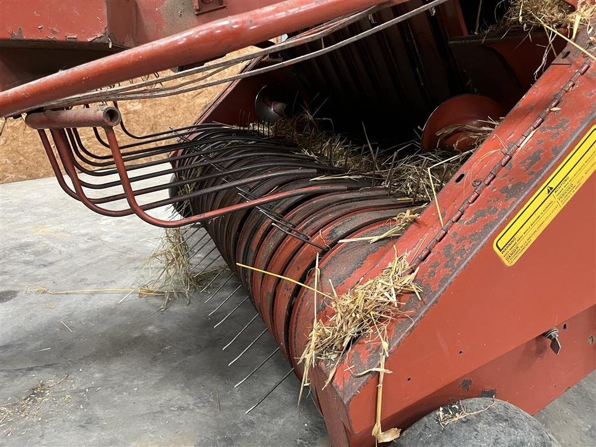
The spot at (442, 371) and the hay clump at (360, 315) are 0.19 m apart.
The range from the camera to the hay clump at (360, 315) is 1.37 m.
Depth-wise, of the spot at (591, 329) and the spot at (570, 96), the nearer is the spot at (570, 96).
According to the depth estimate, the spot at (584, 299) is 1.48 m from the camera.
